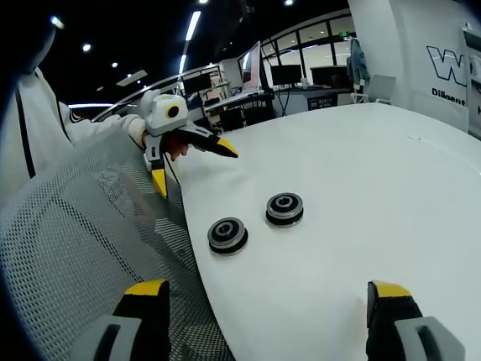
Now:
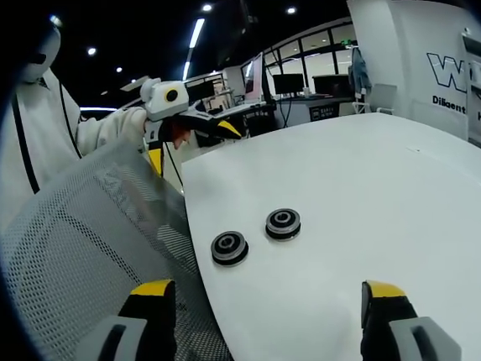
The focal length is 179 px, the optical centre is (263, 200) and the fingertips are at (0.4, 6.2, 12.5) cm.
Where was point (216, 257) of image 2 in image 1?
[213, 245]
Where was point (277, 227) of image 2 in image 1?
[278, 211]
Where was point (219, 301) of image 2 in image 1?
[217, 294]
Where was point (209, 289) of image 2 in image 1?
[206, 280]
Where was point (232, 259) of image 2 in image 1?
[231, 247]
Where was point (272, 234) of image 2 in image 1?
[273, 220]
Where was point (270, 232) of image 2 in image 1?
[271, 218]
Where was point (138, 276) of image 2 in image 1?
[133, 270]
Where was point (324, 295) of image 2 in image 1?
[329, 286]
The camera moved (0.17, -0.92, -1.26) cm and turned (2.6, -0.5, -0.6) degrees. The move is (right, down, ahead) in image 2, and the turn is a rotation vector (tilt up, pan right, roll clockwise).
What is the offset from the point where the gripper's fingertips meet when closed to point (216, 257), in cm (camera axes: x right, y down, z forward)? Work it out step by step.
In image 1: (213, 245)
Lens distortion: small
Without the rotation = (213, 245) rotated by (-2.6, 0.5, 0.6) degrees = (214, 253)
Parallax in y = 253 − 257 = -4 px, too small to triangulate
Depth by eye ≈ 18.8 cm
Right of the camera ≈ -5.3 cm
Down from the camera ≈ 6.3 cm
Offset = (right, down, depth) − fingertips = (-5.3, 6.3, 18.8) − (0.4, 6.2, 12.5) = (-5.7, 0.1, 6.3) cm
Would the fingertips close on that exact spot? no
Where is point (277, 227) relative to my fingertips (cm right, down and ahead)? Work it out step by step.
In image 1: (278, 211)
Lens distortion: small
Without the rotation = (278, 211) rotated by (-2.6, 0.5, 0.6) degrees = (279, 219)
Parallax in y = 219 − 227 = -8 px, too small to triangulate
Depth by eye ≈ 20.6 cm
Right of the camera = (x − centre x) × depth ÷ focal length = (277 − 263) × 20.6 ÷ 179 = 1.6 cm
Down from the camera = (y − centre y) × depth ÷ focal length = (227 − 200) × 20.6 ÷ 179 = 3.1 cm
Offset = (right, down, depth) − fingertips = (1.6, 3.1, 20.6) − (0.4, 6.2, 12.5) = (1.2, -3.1, 8.1) cm
Would the fingertips close on that exact spot? no
